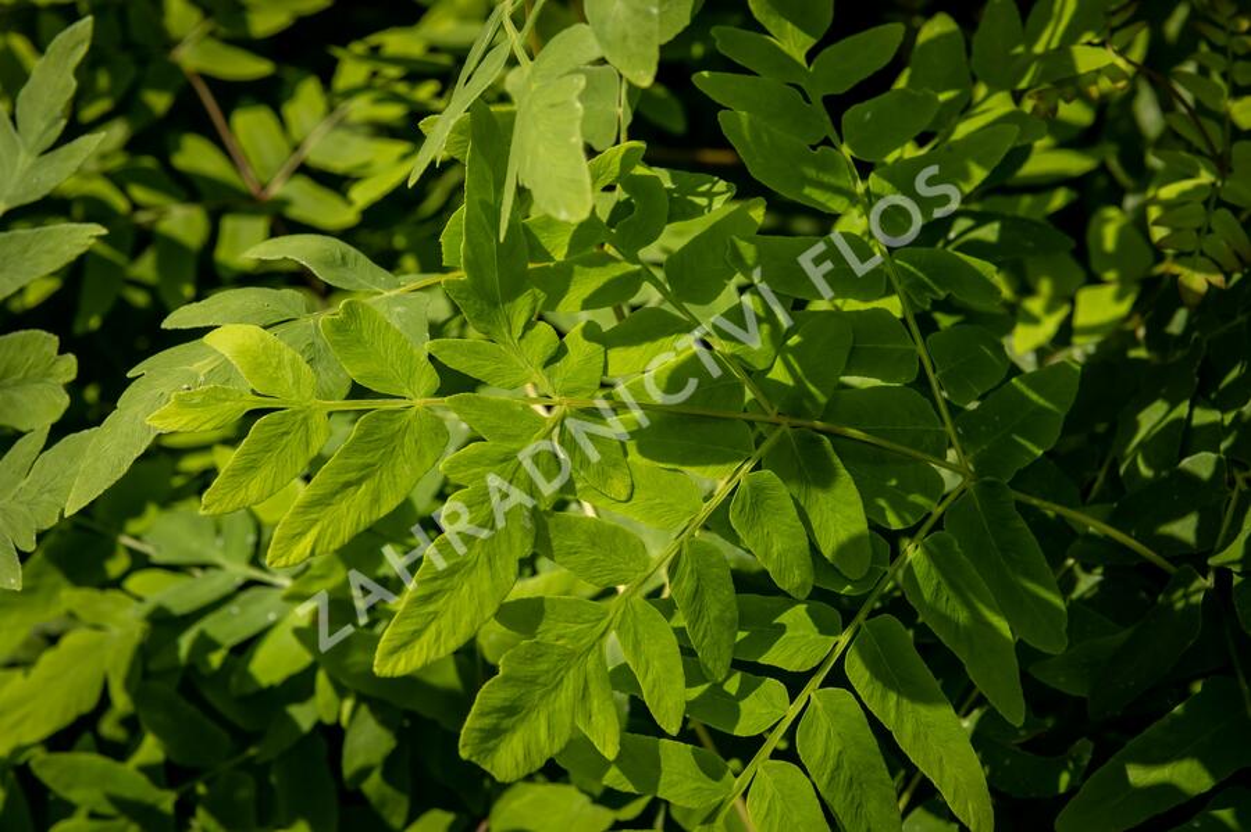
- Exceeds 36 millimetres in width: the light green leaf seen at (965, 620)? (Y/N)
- N
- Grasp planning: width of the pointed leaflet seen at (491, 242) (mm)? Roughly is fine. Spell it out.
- fifteen millimetres
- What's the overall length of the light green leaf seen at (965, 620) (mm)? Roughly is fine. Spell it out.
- fifty-three millimetres
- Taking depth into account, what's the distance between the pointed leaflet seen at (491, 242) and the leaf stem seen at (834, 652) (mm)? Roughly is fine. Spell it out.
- one hundred thirty-nine millimetres
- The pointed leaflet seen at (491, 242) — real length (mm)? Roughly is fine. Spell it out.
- fifty-nine millimetres
